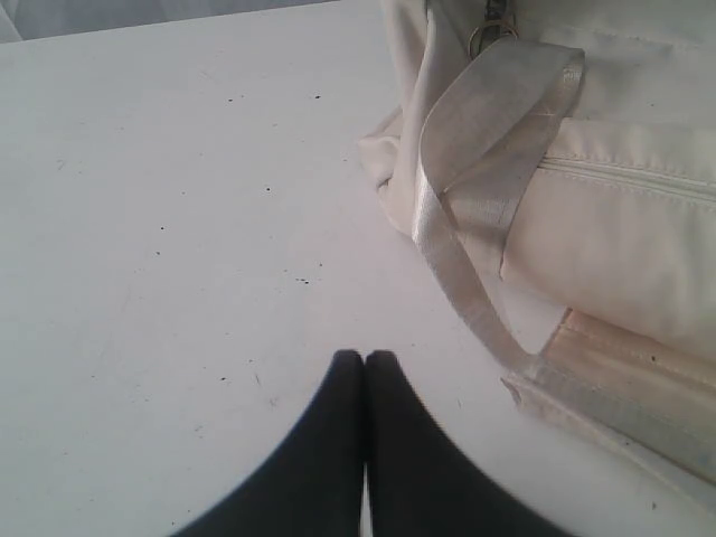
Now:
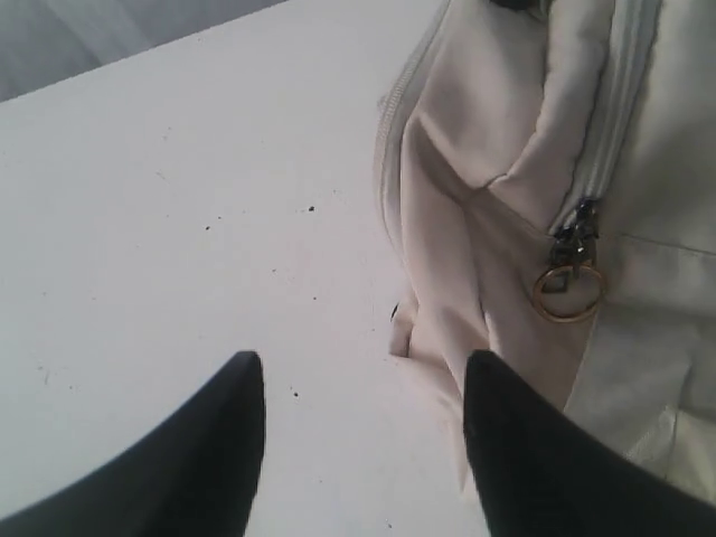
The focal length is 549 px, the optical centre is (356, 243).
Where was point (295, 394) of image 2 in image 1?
[268, 189]
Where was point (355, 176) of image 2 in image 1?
[357, 84]
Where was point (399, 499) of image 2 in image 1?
[334, 251]
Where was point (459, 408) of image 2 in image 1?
[400, 142]
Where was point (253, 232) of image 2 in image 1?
[264, 106]
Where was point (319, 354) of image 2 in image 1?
[294, 170]
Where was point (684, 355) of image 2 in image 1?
[573, 57]
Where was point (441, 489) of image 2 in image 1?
[372, 247]
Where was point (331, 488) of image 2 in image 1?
[277, 241]
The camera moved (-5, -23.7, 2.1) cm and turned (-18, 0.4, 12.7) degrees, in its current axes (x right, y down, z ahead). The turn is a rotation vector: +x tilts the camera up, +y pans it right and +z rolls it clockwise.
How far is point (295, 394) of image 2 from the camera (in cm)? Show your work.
Same point in image 1: (268, 189)
Lens distortion: small
With the camera's turn undone = (268, 189) rotated by (18, -0.4, -12.7) degrees = (226, 28)
Parallax in y = 28 - 394 = -366 px
Pixels from centre = 28 - 243 = -215 px
Depth = (focal length * move down - pixels from centre * move ahead) / parallax = (549 * (-23.7) - (-215) * 2.1) / (-366) = (-13011.3 - (-451.5)) / (-366) = -12559.8 / (-366) = 34.3 cm
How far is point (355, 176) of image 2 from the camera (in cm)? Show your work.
Same point in image 1: (357, 84)
Lens distortion: small
With the camera's turn undone = (357, 84) rotated by (18, -0.4, -12.7) degrees = (291, -123)
Parallax in y = -123 - 176 = -299 px
Pixels from centre = -123 - 243 = -366 px
Depth = (focal length * move down - pixels from centre * move ahead) / parallax = (549 * (-23.7) - (-366) * 2.1) / (-299) = (-13011.3 - (-768.6)) / (-299) = -12242.7 / (-299) = 40.9 cm
